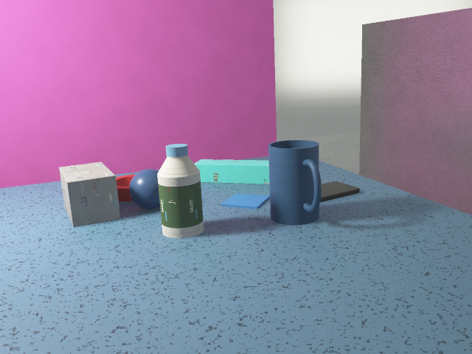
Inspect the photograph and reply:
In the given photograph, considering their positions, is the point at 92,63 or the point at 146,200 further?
the point at 92,63

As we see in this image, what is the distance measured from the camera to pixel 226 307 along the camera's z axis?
45.1cm

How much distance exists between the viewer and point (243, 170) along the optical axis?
89.8 cm

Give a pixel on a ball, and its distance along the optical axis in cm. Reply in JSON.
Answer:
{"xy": [145, 189], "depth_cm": 73.8}

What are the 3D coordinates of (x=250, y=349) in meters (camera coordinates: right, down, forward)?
(0.012, 0.144, 0.384)

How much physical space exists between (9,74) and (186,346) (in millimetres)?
899

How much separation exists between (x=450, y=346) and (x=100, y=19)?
3.323 ft

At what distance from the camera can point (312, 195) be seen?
2.177 feet

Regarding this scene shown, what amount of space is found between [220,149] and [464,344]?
944 millimetres

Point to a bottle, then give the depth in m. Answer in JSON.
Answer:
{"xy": [180, 194], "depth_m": 0.622}

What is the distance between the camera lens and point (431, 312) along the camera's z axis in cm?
42.7

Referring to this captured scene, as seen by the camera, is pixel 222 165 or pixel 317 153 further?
pixel 222 165

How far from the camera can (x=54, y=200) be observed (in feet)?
2.783

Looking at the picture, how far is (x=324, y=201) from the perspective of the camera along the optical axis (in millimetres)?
769

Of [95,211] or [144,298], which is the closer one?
[144,298]

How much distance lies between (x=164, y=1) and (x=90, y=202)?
64.1 centimetres

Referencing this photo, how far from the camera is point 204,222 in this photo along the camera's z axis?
69.6 cm

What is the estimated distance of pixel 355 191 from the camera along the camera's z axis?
31.53 inches

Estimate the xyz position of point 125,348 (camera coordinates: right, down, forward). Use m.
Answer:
(-0.094, 0.147, 0.394)
